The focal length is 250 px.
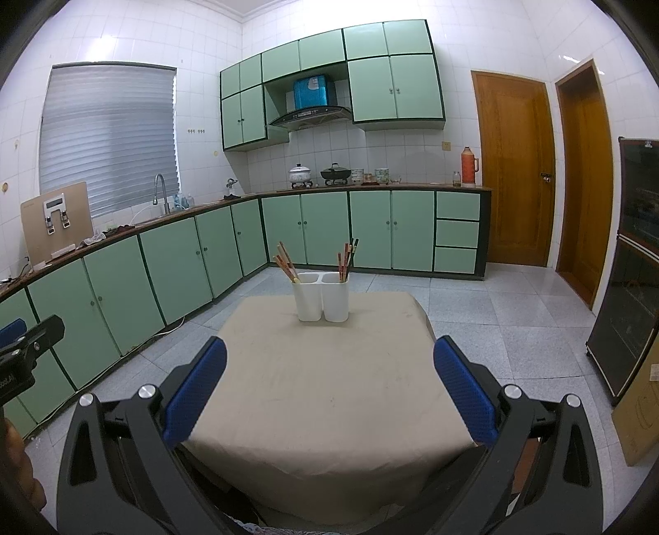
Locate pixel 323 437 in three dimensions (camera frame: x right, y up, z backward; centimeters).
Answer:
(-1.3, -27.9, -35.2)

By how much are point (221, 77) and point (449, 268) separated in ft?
10.557

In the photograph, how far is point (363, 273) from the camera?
231.3cm

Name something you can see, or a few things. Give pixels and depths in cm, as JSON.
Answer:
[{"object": "orange thermos", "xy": [468, 161], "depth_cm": 175.6}, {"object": "white pot", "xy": [301, 173], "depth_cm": 239.4}, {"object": "faucet", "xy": [166, 203], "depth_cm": 180.9}, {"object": "black pan", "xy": [336, 171], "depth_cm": 223.1}, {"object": "white holder", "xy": [321, 296], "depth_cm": 67.6}, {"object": "table", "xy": [330, 383], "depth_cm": 47.8}]

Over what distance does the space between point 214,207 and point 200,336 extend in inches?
40.58

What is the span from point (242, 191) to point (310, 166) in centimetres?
91.7

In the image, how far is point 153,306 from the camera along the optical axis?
4.616 feet

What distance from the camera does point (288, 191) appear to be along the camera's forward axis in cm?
228.8

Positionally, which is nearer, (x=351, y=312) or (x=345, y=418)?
(x=345, y=418)

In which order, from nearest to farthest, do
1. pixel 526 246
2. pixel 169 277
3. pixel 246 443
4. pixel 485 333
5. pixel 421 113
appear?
pixel 246 443 < pixel 485 333 < pixel 169 277 < pixel 421 113 < pixel 526 246

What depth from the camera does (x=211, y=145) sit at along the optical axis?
233.4cm

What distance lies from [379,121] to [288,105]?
4.118ft

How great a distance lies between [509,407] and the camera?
2.51 inches

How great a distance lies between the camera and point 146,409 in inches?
2.40

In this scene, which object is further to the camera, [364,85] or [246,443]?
[364,85]

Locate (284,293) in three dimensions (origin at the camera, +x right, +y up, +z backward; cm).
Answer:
(-37.8, -19.5, -205.1)

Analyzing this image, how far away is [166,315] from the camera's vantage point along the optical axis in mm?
1504

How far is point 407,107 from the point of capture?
169.9 centimetres
